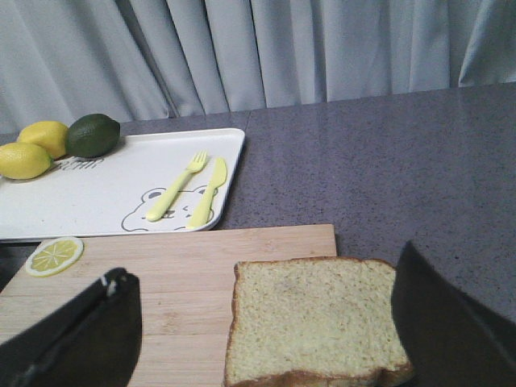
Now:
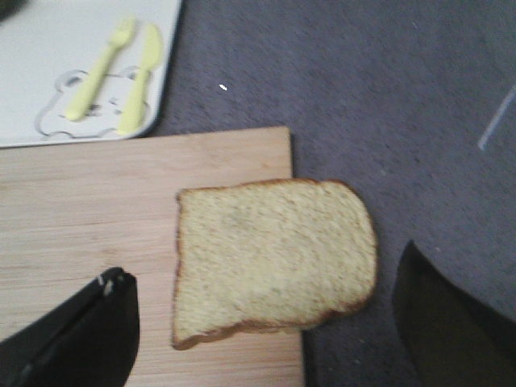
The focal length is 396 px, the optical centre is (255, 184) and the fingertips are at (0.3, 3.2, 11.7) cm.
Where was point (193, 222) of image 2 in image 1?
[248, 287]
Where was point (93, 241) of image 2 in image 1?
[157, 306]
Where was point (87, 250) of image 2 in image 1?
[151, 313]
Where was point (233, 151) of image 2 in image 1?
[284, 241]
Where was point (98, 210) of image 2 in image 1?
[165, 282]
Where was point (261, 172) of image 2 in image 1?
[309, 254]
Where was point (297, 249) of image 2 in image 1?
[345, 313]
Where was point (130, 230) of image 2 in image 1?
[190, 298]
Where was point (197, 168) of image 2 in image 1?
[252, 252]
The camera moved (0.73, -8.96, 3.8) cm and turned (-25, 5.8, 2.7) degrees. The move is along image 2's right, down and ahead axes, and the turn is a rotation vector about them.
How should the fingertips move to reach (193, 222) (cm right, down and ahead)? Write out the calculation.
Match in image 1: (248, 287)
Lens distortion: small
Without the rotation = (248, 287) rotated by (25, -5.8, -2.7) degrees = (208, 112)
Disparity in y = 112 − 222 = -110 px
Pixels from centre = 112 − 184 = -72 px
Depth = (focal length × move down − pixels from centre × move ahead) ÷ disparity = (396 × (-8.96) − (-72) × 3.8) ÷ (-110) = (-3548.16 − (-273.6)) ÷ (-110) = -3274.56 ÷ (-110) = 29.8 cm
Right of the camera = (x − centre x) × depth ÷ focal length = (193 − 255) × 29.8 ÷ 396 = -4.7 cm
Down from the camera = (y − centre y) × depth ÷ focal length = (222 − 184) × 29.8 ÷ 396 = 2.9 cm
From the fingertips = (right, down, depth) − fingertips = (-4.7, 2.9, 29.8) − (0.3, 3.2, 11.7) = (-5.0, -0.3, 18.1) cm
Between the fingers? no
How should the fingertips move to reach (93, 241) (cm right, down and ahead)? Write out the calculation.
Match in image 1: (157, 306)
Lens distortion: small
Without the rotation = (157, 306) rotated by (25, -5.8, -2.7) degrees = (119, 135)
Disparity in y = 135 − 241 = -106 px
Pixels from centre = 135 − 184 = -49 px
Depth = (focal length × move down − pixels from centre × move ahead) ÷ disparity = (396 × (-8.96) − (-49) × 3.8) ÷ (-106) = (-3548.16 − (-186.2)) ÷ (-106) = -3361.96 ÷ (-106) = 31.7 cm
Right of the camera = (x − centre x) × depth ÷ focal length = (93 − 255) × 31.7 ÷ 396 = -13.0 cm
Down from the camera = (y − centre y) × depth ÷ focal length = (241 − 184) × 31.7 ÷ 396 = 4.6 cm
From the fingertips = (right, down, depth) − fingertips = (-13.0, 4.6, 31.7) − (0.3, 3.2, 11.7) = (-13.3, 1.4, 20.0) cm
Between the fingers? no
